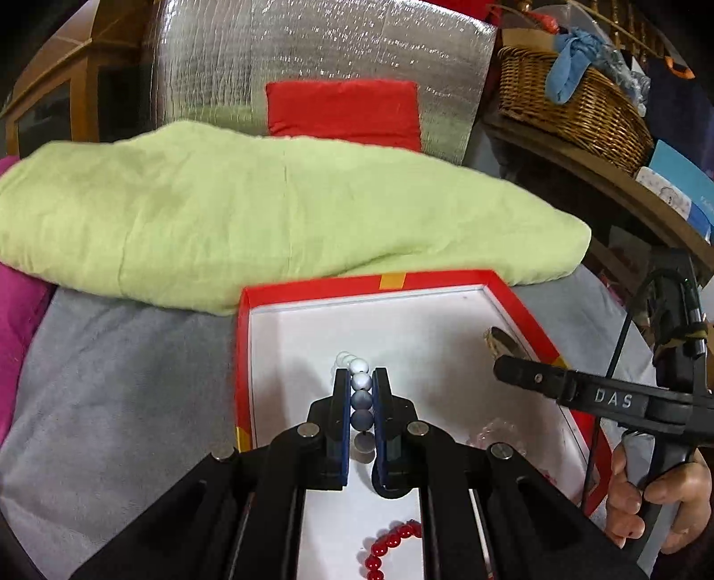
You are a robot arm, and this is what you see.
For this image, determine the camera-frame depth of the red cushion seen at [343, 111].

Approximately 55.7 centimeters

